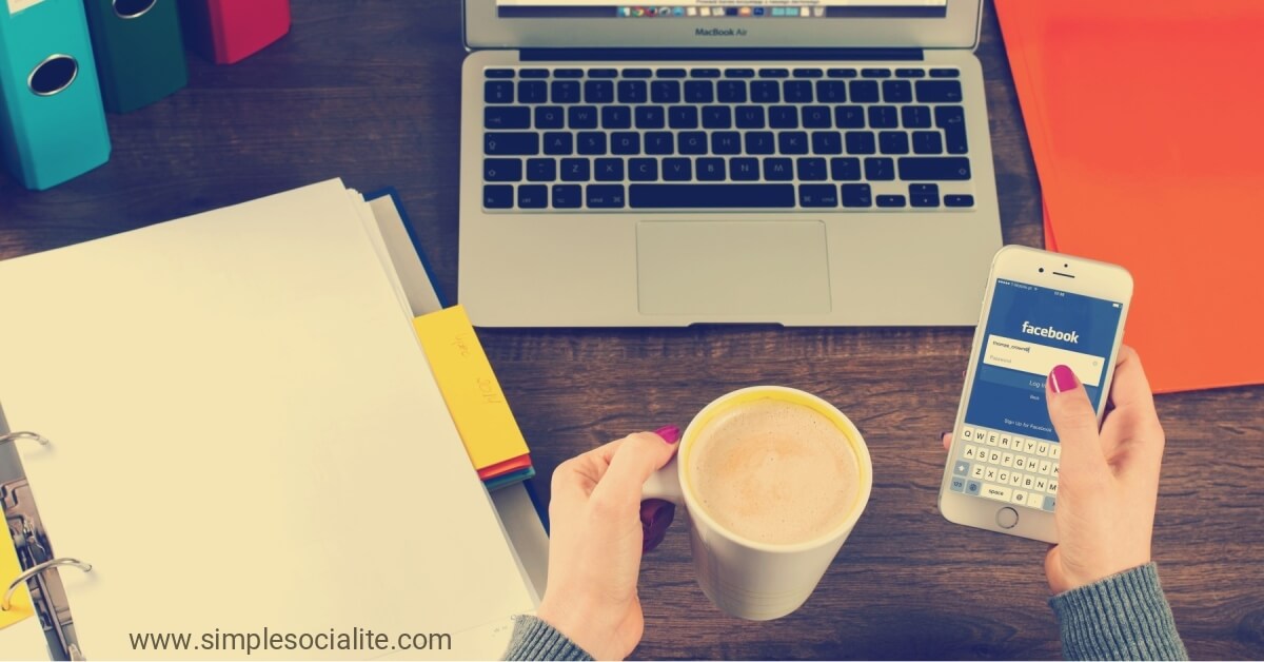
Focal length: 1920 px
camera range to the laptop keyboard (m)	1.041
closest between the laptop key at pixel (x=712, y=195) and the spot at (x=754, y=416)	spot at (x=754, y=416)
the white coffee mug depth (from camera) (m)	0.836
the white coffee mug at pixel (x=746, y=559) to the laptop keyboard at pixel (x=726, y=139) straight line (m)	0.288
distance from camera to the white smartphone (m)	0.951
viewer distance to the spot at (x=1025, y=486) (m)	0.946
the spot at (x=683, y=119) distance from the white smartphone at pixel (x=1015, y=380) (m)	0.234
